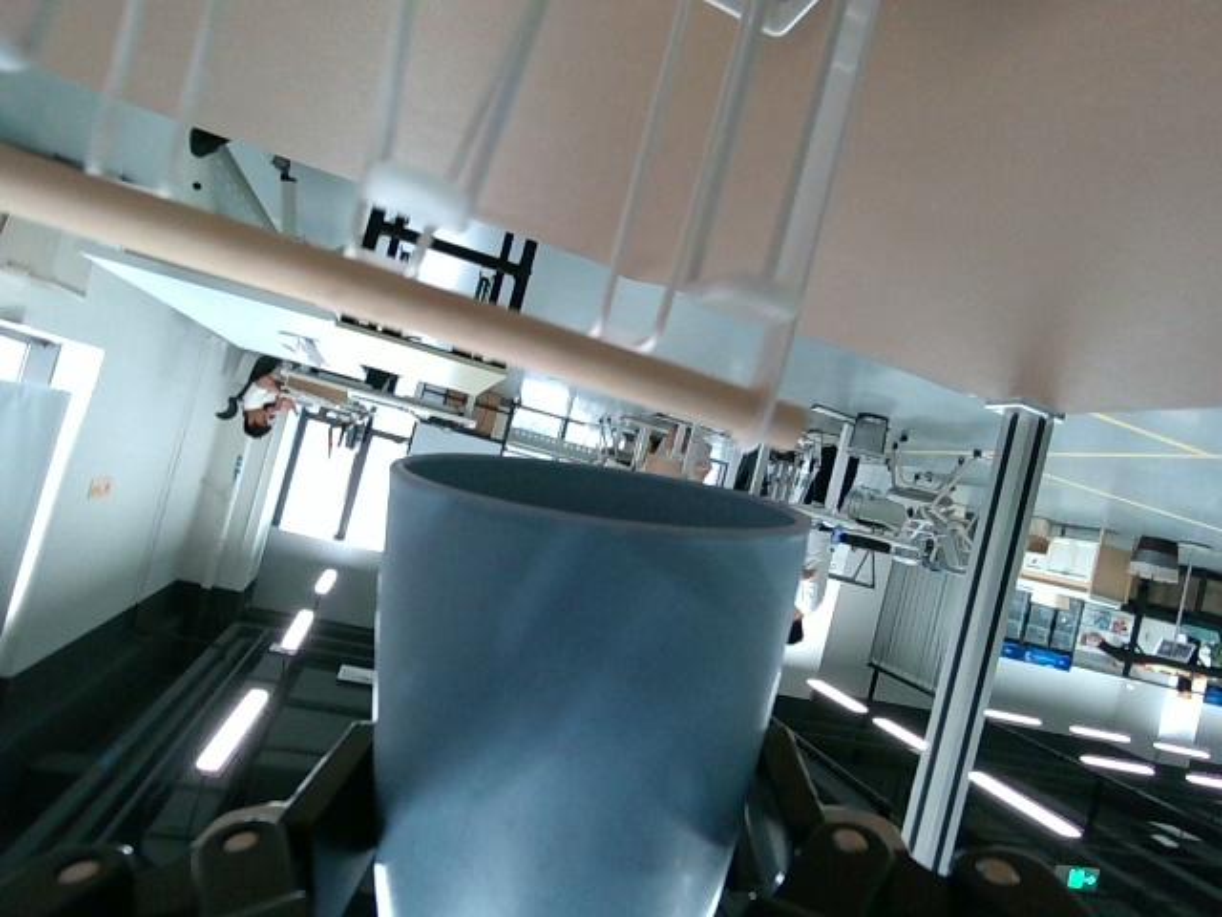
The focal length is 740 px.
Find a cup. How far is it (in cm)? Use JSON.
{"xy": [573, 688], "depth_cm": 11.3}
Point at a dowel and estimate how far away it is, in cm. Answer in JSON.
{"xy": [382, 295], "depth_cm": 17.4}
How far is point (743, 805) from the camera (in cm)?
12.9
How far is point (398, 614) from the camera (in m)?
0.127
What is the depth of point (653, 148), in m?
0.411
